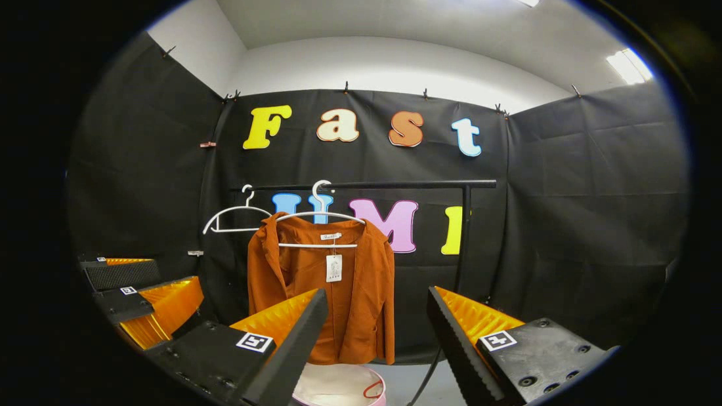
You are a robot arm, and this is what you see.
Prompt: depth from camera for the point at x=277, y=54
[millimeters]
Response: From where the picture was taken, the point at x=277, y=54 is about 1196 millimeters away.

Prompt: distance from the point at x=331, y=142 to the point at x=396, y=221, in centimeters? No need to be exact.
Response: The point at x=331, y=142 and the point at x=396, y=221 sit about 59 centimeters from each other.

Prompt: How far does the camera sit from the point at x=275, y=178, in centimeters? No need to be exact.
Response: Looking through the camera, the point at x=275, y=178 is about 106 centimeters away.

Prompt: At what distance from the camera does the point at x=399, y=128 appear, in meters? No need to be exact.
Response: The distance between the lens and the point at x=399, y=128 is 1.11 meters.

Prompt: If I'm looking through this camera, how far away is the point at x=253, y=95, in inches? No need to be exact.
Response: From the lens, the point at x=253, y=95 is about 42 inches away.

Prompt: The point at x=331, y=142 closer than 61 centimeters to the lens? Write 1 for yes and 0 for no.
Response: 0

